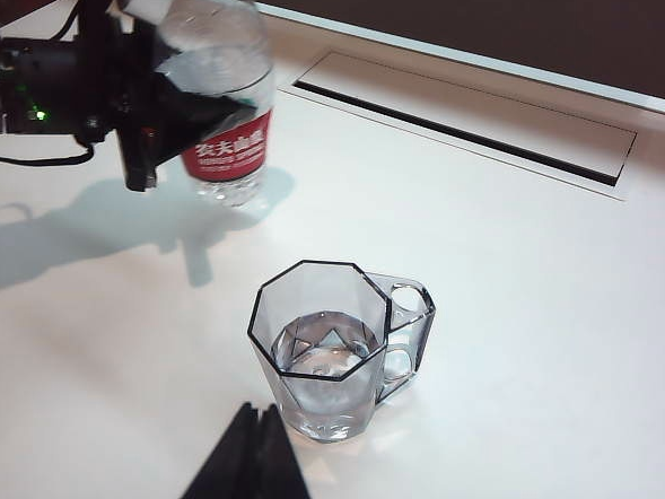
Along the direction of approach, how far does the mug lie ahead of the tips?
8.1 inches
Along the direction of approach, how far does the bottle lie ahead of the tips?
10.1 inches
Which way to the bottle from the tool tip, left or right?
left
Sideways distance, fingertips to the mug?
right 1.0 inches
For alignment with the bottle, how much vertical motion in the tool frame does the gripper need?
up 0.3 inches
